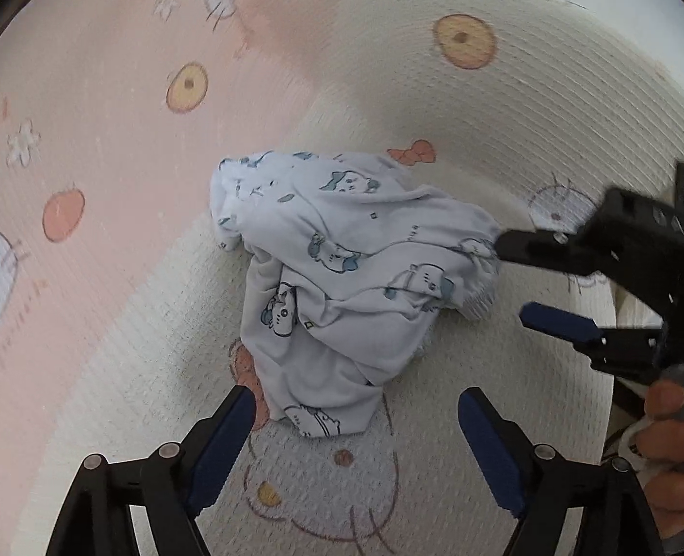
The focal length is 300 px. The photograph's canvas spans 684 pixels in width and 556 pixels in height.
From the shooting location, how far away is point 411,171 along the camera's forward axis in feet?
0.890

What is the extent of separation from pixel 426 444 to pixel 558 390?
0.108 meters

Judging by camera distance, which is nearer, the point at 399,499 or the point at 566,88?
the point at 399,499

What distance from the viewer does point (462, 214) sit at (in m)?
0.186

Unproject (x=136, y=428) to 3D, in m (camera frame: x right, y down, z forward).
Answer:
(-0.137, 0.094, 0.141)

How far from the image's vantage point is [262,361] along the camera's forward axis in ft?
0.530

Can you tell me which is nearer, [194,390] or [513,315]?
[194,390]

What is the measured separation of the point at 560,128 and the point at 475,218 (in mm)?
139

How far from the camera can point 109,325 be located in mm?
184

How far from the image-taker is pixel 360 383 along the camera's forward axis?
0.514 feet

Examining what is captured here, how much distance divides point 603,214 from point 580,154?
182mm

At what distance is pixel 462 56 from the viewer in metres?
0.194

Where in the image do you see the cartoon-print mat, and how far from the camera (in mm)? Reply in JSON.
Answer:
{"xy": [457, 509], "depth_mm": 119}

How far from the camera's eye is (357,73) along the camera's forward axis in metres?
0.271

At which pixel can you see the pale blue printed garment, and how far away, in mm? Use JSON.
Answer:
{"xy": [345, 286], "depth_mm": 172}

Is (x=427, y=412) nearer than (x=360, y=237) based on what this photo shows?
Yes

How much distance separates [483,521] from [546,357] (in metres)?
0.123

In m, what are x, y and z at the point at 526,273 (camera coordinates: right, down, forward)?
(0.153, -0.006, 0.213)

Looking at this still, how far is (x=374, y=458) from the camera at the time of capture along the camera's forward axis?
14.0 cm
